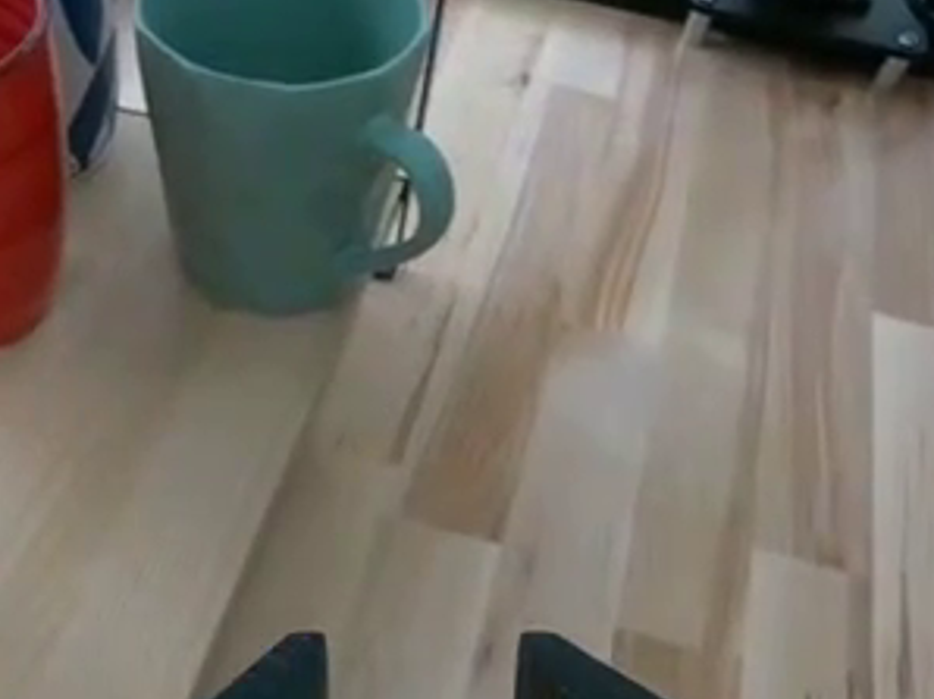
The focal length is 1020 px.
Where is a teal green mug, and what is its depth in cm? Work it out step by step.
Position in the image: (283, 23)
Endpoints: (153, 137), (408, 101)
Size in the image = sqrt((408 - 153)**2 + (137 - 101)**2) = 258 px
Actual size ~ 7.8 cm
Distance = focal length * actual size / size in the image = 1020 * 7.8 / 258 = 30.8 cm
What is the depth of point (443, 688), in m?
0.330
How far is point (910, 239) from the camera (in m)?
0.476
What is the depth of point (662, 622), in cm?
34.9
